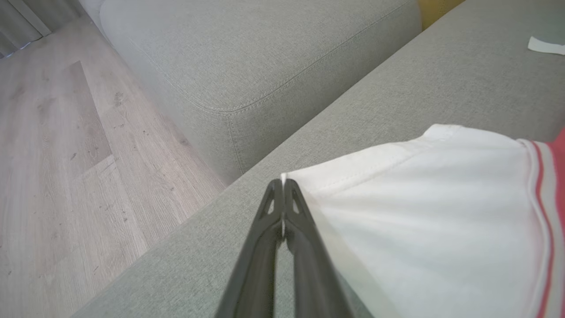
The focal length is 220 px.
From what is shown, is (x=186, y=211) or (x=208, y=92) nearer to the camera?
(x=208, y=92)

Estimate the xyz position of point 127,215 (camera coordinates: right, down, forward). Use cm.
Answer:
(-47.5, 14.5, 65.1)

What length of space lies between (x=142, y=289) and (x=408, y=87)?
0.326 m

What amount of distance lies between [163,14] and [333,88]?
0.491 m

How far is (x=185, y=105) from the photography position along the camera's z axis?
36.5 cm

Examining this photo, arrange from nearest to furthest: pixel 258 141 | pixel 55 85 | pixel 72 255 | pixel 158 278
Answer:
pixel 158 278
pixel 258 141
pixel 72 255
pixel 55 85

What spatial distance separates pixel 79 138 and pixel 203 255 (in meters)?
1.121

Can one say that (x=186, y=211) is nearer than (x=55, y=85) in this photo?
Yes

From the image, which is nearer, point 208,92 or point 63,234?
point 208,92

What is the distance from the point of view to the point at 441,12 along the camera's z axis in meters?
0.457

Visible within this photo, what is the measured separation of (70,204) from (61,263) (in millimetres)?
213

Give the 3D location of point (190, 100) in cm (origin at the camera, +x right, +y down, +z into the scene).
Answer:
(-15.3, -11.3, 35.5)

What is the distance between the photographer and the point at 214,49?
1.244 ft

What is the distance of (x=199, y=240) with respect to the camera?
0.189 meters

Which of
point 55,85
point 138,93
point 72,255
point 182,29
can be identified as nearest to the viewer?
point 182,29

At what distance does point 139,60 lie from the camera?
1.664 feet

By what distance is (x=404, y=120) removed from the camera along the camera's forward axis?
0.683ft

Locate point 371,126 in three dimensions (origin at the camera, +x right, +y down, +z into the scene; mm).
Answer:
(91, -42, 218)

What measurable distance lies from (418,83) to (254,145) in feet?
0.747

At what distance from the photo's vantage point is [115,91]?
107.7 centimetres

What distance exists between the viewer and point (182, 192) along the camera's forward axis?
0.664 m

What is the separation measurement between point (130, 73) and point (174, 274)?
1353 millimetres

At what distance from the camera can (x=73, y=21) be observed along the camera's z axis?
6.582ft
